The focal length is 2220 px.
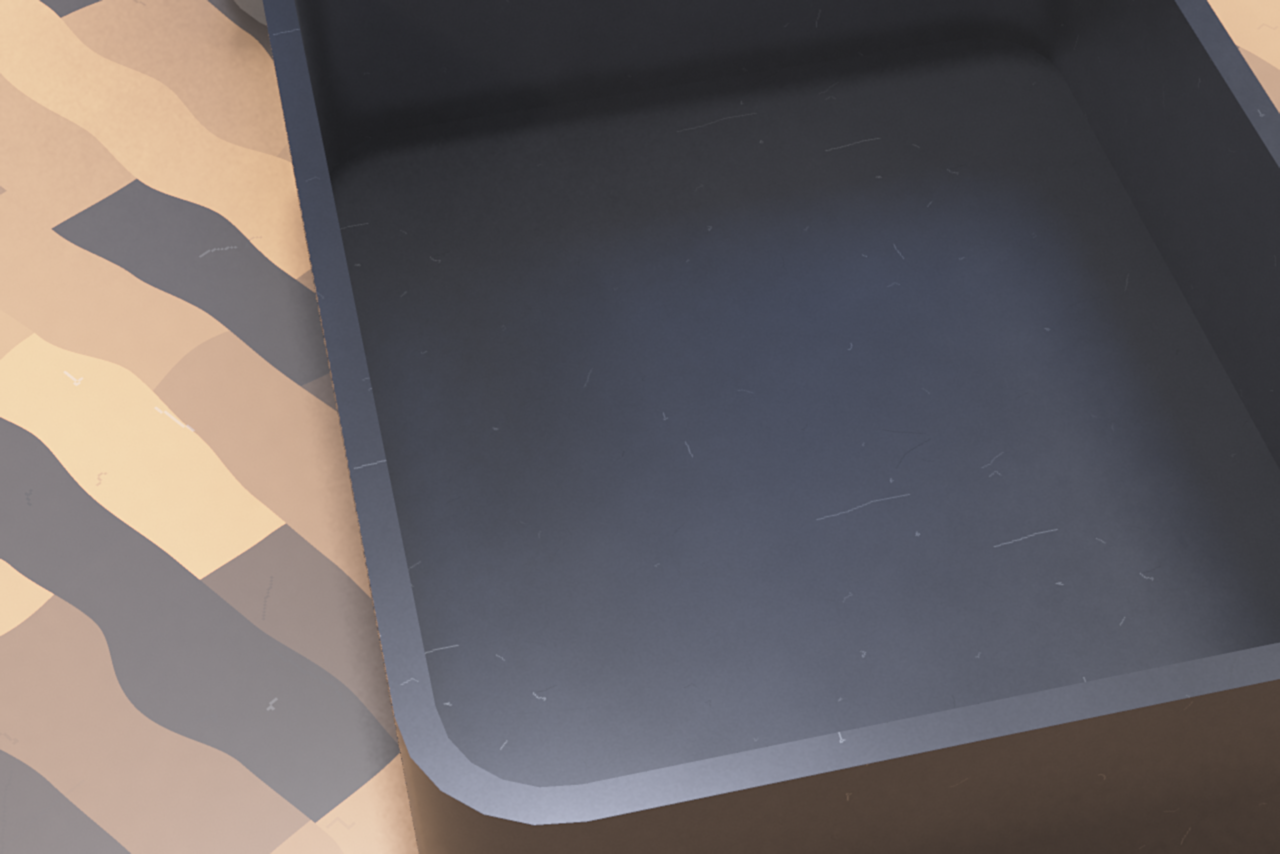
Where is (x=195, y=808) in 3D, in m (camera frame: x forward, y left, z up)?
(0.486, 0.097, -0.083)

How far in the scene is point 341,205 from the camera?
60.9 cm

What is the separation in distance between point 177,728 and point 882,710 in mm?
158

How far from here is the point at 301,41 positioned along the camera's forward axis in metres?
0.55

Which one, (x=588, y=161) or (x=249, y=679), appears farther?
(x=588, y=161)

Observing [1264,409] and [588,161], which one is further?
[588,161]

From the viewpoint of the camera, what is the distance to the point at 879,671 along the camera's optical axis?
0.50 metres

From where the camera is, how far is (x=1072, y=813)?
1.436 ft

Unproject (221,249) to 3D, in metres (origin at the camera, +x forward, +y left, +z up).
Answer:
(0.603, 0.114, 0.048)

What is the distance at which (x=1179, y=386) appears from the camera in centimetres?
55.9

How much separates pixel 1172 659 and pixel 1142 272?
0.411 feet

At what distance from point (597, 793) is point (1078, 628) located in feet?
0.51

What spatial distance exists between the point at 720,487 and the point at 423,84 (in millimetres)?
158

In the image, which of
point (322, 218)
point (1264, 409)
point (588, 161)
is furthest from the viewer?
point (588, 161)

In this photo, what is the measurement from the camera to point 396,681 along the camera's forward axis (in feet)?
1.38

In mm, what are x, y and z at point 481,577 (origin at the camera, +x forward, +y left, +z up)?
(523, 37, -35)

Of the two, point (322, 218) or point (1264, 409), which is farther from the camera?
point (1264, 409)

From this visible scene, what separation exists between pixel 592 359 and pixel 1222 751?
7.96 inches

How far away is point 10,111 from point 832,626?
0.968 ft

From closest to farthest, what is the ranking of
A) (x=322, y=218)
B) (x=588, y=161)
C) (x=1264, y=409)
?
(x=322, y=218), (x=1264, y=409), (x=588, y=161)

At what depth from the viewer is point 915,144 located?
0.62 metres

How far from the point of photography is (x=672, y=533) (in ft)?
1.74

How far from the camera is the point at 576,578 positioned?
0.52m
